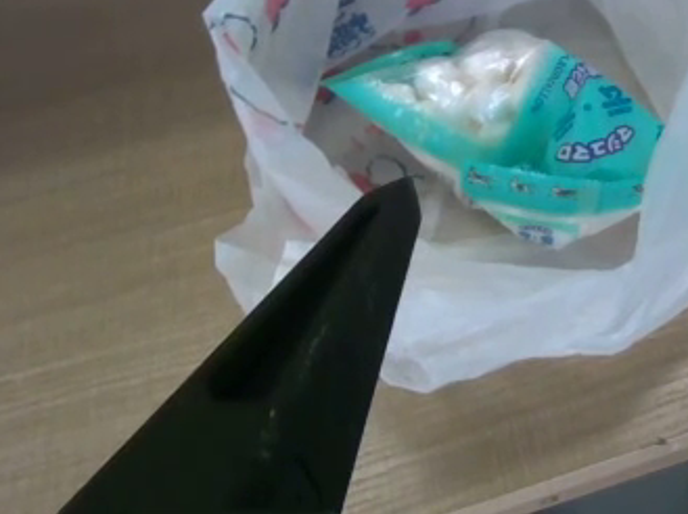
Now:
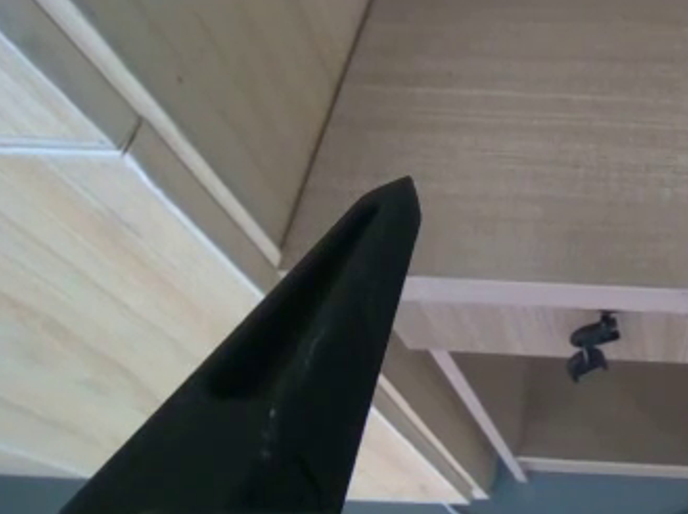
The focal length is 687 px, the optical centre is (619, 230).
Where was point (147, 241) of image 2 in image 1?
out of view
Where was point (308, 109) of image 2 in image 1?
out of view
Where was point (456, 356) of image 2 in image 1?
out of view
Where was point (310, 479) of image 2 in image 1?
on the gripper
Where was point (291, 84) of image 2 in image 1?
out of view
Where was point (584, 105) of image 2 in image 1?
[32, 381]
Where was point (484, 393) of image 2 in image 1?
out of view
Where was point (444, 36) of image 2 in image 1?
out of view
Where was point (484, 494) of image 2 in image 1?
out of view
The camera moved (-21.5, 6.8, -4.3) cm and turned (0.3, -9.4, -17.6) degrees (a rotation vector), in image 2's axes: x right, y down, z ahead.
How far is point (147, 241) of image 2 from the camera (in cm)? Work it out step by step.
Same point in image 1: out of view, so can't triangulate
Depth by eye ≈ 31.8 cm
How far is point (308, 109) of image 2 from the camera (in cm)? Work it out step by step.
Same point in image 1: out of view, so can't triangulate
Depth by eye ≈ 38.7 cm
